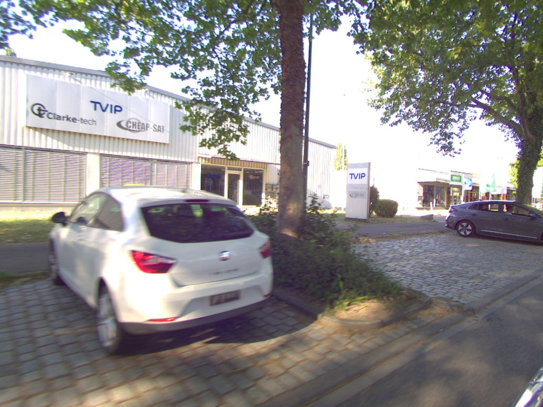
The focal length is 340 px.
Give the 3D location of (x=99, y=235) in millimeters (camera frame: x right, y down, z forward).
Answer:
(-1680, 301, 3382)

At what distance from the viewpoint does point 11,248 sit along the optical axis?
660 cm

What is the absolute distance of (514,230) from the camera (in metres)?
12.0

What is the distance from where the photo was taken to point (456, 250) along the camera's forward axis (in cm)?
934

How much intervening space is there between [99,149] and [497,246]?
16.4m

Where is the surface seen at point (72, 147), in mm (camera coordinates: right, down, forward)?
(-8855, -2408, 15377)

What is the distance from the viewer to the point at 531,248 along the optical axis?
1031cm

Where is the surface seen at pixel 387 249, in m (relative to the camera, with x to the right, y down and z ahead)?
(3.00, 1.15, 8.84)

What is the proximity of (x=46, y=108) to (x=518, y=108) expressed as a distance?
19876 millimetres

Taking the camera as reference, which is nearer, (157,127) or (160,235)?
(160,235)

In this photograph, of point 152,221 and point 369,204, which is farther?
point 369,204

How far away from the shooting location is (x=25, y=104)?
14.2m

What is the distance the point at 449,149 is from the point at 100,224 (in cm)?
2053

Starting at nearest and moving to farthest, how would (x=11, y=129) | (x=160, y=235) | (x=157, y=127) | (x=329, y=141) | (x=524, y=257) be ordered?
(x=160, y=235) < (x=524, y=257) < (x=11, y=129) < (x=157, y=127) < (x=329, y=141)

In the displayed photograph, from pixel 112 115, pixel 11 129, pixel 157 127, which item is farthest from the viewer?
pixel 157 127

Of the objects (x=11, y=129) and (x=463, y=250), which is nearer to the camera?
(x=463, y=250)

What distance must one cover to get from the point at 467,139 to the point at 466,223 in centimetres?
876

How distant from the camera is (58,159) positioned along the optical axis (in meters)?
15.1

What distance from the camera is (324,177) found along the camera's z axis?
2625cm

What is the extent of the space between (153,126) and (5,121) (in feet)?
19.5

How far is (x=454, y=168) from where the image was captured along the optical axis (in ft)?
119

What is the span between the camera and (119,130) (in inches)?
650

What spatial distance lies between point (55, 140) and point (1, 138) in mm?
1824
